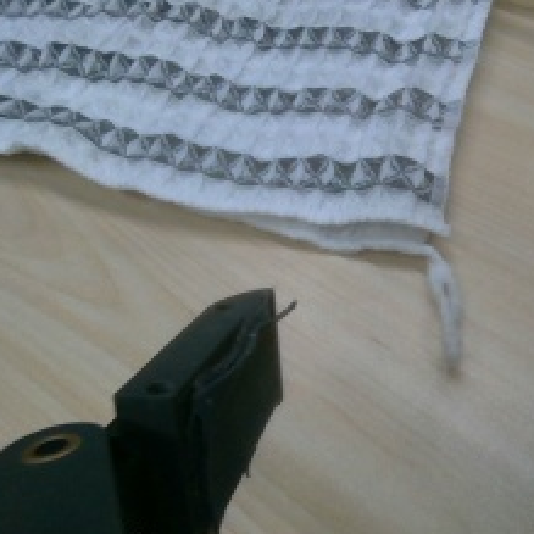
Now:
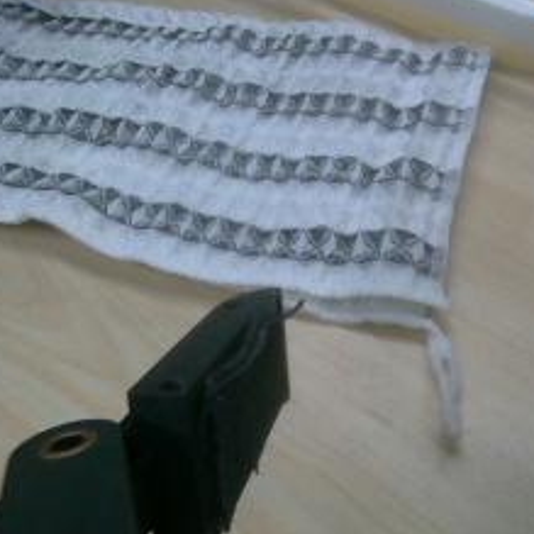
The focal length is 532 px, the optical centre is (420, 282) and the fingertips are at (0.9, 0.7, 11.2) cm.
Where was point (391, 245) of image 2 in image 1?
[390, 171]
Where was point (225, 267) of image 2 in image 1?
[221, 195]
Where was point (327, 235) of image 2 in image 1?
[326, 164]
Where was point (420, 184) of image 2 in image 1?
[421, 113]
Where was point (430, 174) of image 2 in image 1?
[431, 105]
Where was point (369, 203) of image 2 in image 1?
[368, 133]
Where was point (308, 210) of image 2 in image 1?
[306, 140]
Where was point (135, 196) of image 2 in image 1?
[129, 128]
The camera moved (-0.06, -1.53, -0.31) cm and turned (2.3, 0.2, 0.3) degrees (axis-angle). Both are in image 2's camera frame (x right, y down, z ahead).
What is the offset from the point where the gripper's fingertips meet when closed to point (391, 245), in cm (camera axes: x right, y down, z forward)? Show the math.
Same point in image 1: (390, 171)
Lens distortion: small
Without the rotation = (390, 171) rotated by (-2.3, -0.2, -0.3) degrees = (388, 193)
Disparity in y = 193 − 245 = -52 px
Pixels from centre = 193 − 282 = -89 px
Depth = (focal length × move down − pixels from centre × move ahead) ÷ disparity = (532 × (-1.53) − (-89) × (-0.31)) ÷ (-52) = (-813.96 − 27.59) ÷ (-52) = -841.55 ÷ (-52) = 16.2 cm
Right of the camera = (x − centre x) × depth ÷ focal length = (391 − 420) × 16.2 ÷ 532 = -0.9 cm
Down from the camera = (y − centre y) × depth ÷ focal length = (245 − 282) × 16.2 ÷ 532 = -1.1 cm
Offset = (right, down, depth) − fingertips = (-0.9, -1.1, 16.2) − (0.9, 0.7, 11.2) = (-1.8, -1.8, 5.0) cm
Between the fingers? no
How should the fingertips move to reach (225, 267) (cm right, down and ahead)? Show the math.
Same point in image 1: (221, 195)
Lens distortion: small
Without the rotation = (221, 195) rotated by (-2.3, -0.2, -0.3) degrees = (220, 218)
Disparity in y = 218 − 267 = -49 px
Pixels from centre = 218 − 282 = -64 px
Depth = (focal length × move down − pixels from centre × move ahead) ÷ disparity = (532 × (-1.53) − (-64) × (-0.31)) ÷ (-49) = (-813.96 − 19.84) ÷ (-49) = -833.8 ÷ (-49) = 17.0 cm
Right of the camera = (x − centre x) × depth ÷ focal length = (225 − 420) × 17.0 ÷ 532 = -6.2 cm
Down from the camera = (y − centre y) × depth ÷ focal length = (267 − 282) × 17.0 ÷ 532 = -0.5 cm
Offset = (right, down, depth) − fingertips = (-6.2, -0.5, 17.0) − (0.9, 0.7, 11.2) = (-7.1, -1.2, 5.8) cm
Between the fingers? no
